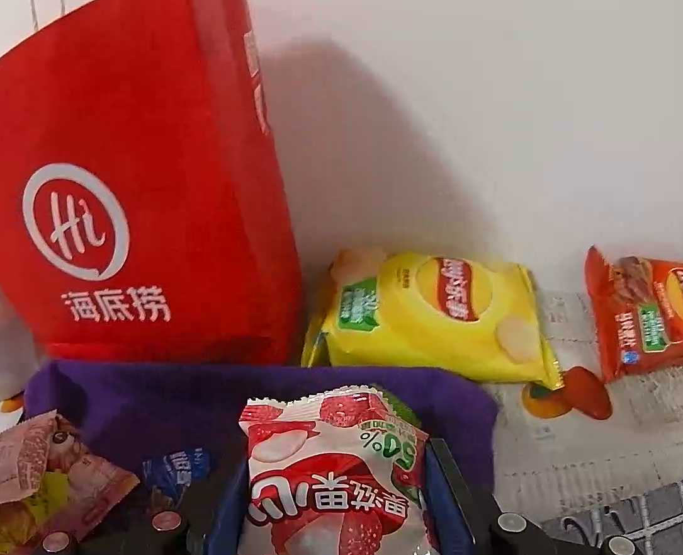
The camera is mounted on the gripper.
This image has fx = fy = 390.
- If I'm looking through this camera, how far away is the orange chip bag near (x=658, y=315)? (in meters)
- Approximately 0.255 m.
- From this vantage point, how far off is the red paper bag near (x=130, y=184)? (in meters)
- Approximately 0.173 m.
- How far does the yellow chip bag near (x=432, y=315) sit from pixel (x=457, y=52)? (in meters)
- Approximately 0.196 m.
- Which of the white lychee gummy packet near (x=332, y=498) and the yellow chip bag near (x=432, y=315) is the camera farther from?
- The yellow chip bag.
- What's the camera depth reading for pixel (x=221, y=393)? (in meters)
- Approximately 0.252 m.
